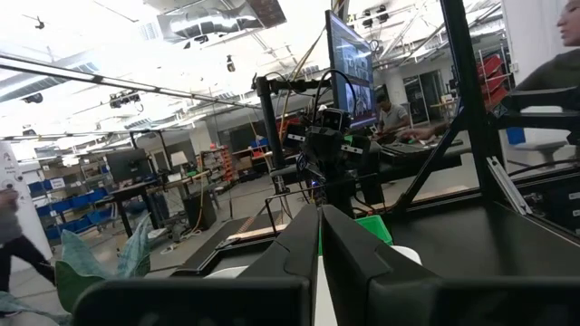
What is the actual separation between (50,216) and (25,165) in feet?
2.74

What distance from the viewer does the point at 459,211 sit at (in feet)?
1.77

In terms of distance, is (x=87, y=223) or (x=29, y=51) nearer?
(x=29, y=51)

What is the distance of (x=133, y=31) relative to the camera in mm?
3353

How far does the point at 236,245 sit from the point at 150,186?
12.267ft

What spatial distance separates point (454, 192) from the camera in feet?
2.02

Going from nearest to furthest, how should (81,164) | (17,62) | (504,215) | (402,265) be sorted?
(402,265), (504,215), (17,62), (81,164)

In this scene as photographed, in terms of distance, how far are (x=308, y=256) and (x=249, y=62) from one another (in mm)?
4847

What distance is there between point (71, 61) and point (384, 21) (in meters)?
4.14

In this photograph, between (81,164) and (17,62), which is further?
(81,164)

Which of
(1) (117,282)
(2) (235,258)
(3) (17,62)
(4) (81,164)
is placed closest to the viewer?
(1) (117,282)

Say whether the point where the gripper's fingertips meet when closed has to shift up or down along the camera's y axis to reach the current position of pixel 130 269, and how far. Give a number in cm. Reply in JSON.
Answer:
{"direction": "down", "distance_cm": 11.2}

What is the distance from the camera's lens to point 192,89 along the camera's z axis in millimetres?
4702

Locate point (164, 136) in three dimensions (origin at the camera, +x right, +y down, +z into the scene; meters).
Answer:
(-2.024, -0.466, 4.623)

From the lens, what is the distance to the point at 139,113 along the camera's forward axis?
4719 mm

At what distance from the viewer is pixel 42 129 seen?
171.06 inches

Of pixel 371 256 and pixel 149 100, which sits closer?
pixel 371 256

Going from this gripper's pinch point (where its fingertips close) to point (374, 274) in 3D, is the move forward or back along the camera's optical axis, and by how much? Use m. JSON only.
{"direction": "back", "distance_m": 0.051}

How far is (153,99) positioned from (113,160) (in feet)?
4.53

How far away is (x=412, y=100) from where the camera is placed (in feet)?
14.16

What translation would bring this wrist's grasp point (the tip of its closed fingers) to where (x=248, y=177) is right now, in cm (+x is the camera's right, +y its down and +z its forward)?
(-70.7, 15.9, 456.2)

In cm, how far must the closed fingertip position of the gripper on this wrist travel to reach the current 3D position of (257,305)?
7.5

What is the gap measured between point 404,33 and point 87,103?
4926mm

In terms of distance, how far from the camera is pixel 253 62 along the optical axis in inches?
180.86

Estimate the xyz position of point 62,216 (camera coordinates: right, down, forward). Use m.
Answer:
(-3.330, 0.738, 4.195)

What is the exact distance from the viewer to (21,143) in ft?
13.74

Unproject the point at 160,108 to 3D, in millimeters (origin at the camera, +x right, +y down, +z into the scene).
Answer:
(-2138, -935, 4744)
